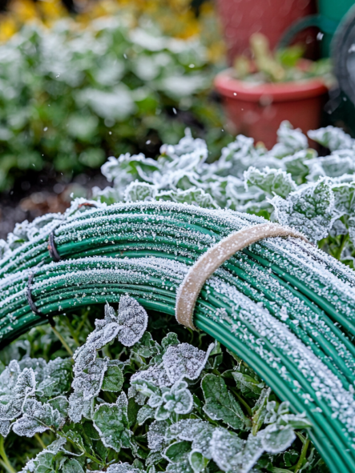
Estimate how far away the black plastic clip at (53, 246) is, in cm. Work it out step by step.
Edge pixels: (50, 232), (57, 261)
Real span ≈ 5.0 cm
Apparent span = √((57 - 50)² + (261 - 232)²) = 30 px
Focal length ≈ 580 px
Depth = focal length × real span / apparent span = 580 × 5.0 / 30 = 96.7 cm
